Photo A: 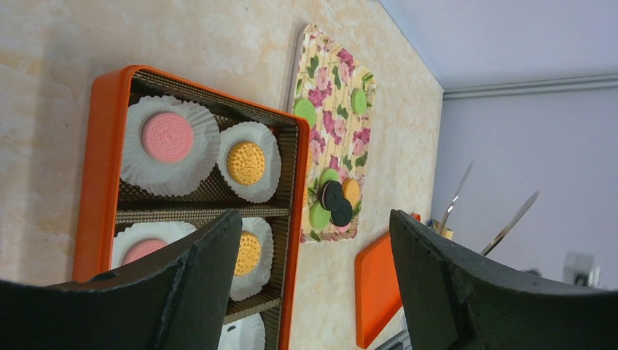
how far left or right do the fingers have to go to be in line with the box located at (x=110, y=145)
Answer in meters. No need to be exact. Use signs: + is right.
-0.14

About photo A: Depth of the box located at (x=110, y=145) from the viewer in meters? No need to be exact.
0.21

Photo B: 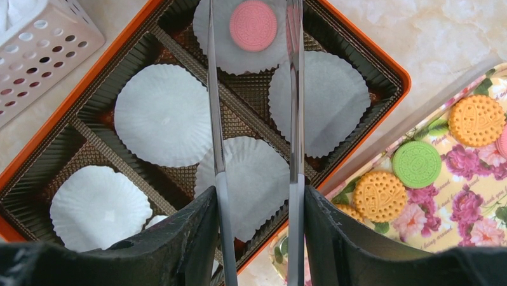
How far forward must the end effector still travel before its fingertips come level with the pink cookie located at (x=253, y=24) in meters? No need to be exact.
0.18

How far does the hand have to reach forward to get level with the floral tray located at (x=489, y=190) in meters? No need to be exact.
0.06

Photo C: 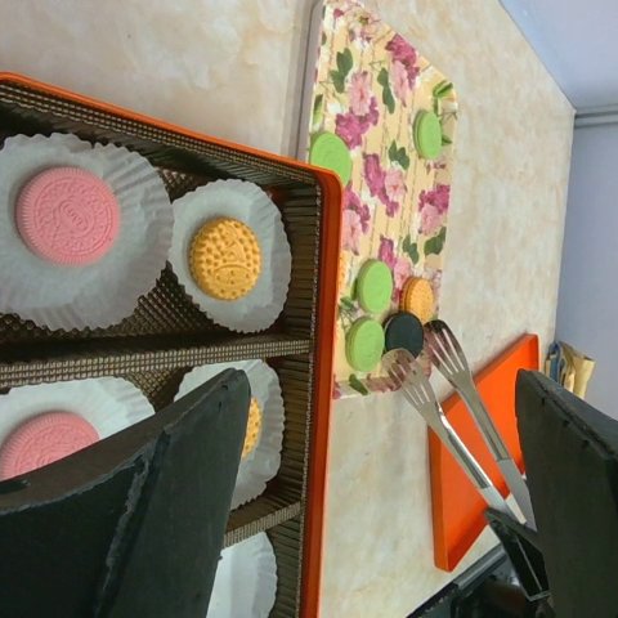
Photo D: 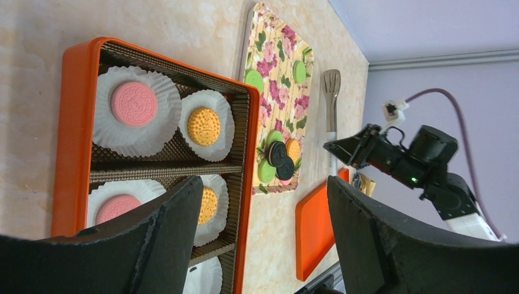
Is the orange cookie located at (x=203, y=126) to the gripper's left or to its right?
left

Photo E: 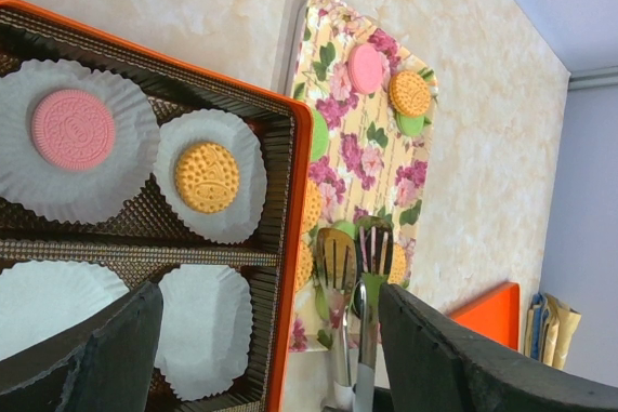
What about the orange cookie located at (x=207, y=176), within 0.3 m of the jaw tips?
Yes.

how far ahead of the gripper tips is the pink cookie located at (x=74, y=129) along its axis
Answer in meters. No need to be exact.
0.13

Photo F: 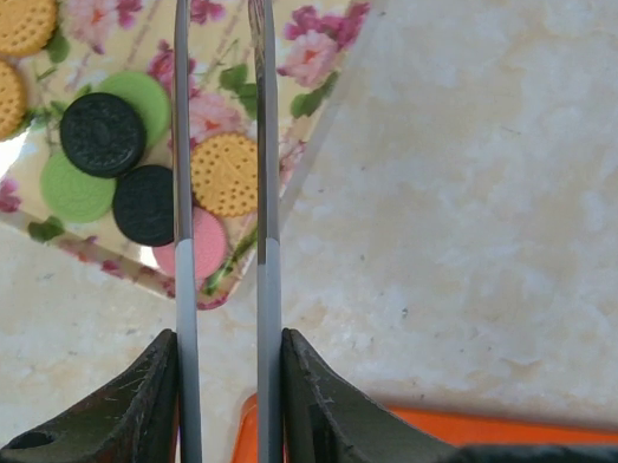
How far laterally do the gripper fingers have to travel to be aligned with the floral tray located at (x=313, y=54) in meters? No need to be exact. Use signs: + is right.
0.04

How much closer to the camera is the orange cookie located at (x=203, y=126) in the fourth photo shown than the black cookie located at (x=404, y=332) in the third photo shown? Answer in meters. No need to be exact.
0.17

